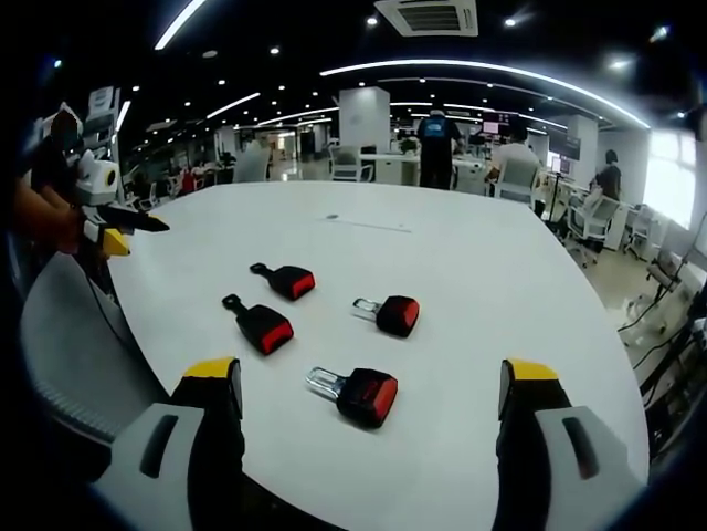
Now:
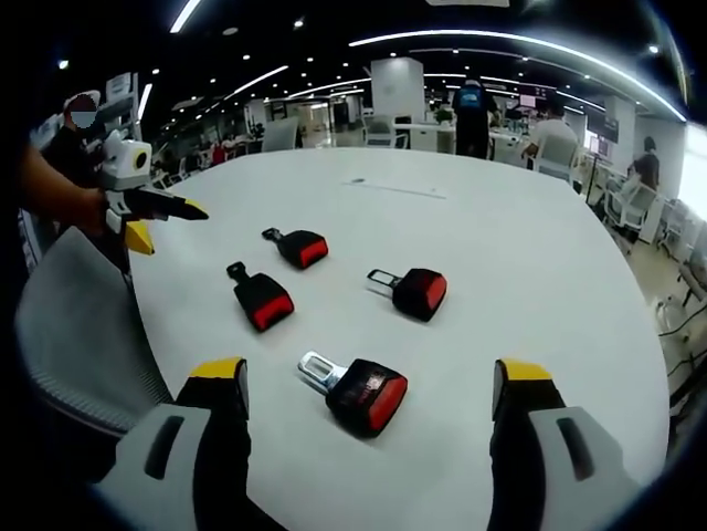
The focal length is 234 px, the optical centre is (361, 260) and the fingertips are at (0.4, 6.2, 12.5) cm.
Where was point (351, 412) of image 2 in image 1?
[358, 408]
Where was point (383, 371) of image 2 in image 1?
[379, 374]
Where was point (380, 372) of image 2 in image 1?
[377, 375]
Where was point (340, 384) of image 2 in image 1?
[345, 389]
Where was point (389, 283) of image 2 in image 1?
[372, 309]
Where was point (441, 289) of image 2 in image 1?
[415, 311]
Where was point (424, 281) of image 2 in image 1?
[401, 306]
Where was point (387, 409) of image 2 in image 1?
[385, 404]
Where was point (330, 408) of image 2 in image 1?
[339, 409]
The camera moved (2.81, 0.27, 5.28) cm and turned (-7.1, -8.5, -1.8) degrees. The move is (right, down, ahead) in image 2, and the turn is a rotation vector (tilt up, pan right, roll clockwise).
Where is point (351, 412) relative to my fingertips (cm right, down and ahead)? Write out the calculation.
Match in image 1: (358, 408)
Lens distortion: large, but it has little effect on this depth
Without the rotation = (358, 408) rotated by (7.1, 8.5, 1.8) degrees = (388, 371)
Shift in y = 371 - 412 = -41 px
Pixels from centre = 371 - 260 = 111 px
Depth = (focal length * move down - pixels from centre * move ahead) / shift = (234 * 0.27 - 111 * 5.28) / (-41) = (63.18 - 586.08) / (-41) = -522.9 / (-41) = 12.8 cm
Right of the camera ≈ -0.7 cm
Down from the camera ≈ 9.8 cm
Offset = (right, down, depth) - fingertips = (-0.7, 9.8, 12.8) - (0.4, 6.2, 12.5) = (-1.1, 3.6, 0.3) cm
Would closing now pinch that exact spot? no
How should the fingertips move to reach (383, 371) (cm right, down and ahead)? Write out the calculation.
Match in image 1: (379, 374)
Lens distortion: too large to triangulate
Depth ≈ 15.6 cm
Right of the camera ≈ 1.6 cm
Down from the camera ≈ 8.0 cm
Offset = (right, down, depth) - fingertips = (1.6, 8.0, 15.6) - (0.4, 6.2, 12.5) = (1.2, 1.8, 3.1) cm
Would closing now pinch that exact spot? no
